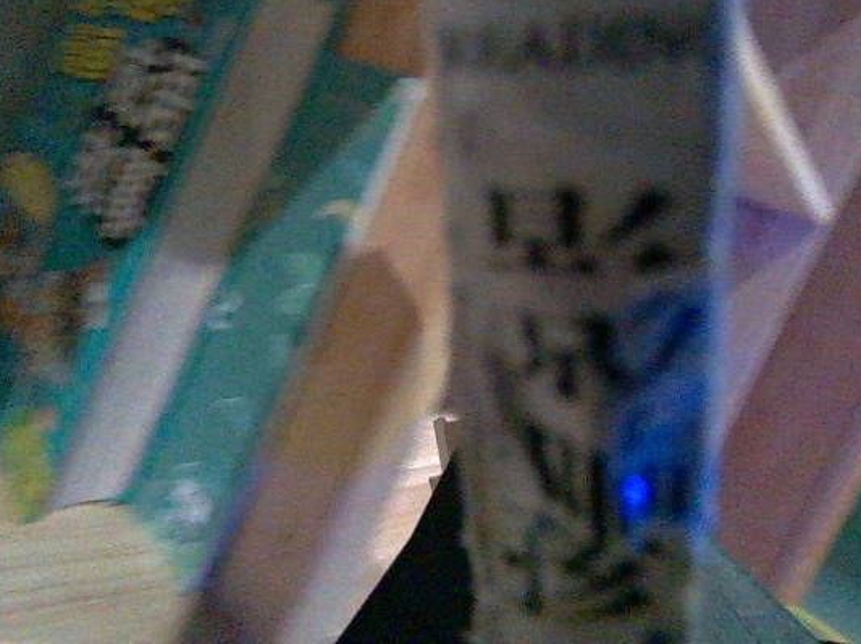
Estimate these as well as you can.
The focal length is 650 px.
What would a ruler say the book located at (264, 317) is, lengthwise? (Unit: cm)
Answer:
22.0
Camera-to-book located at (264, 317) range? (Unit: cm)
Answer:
26.4
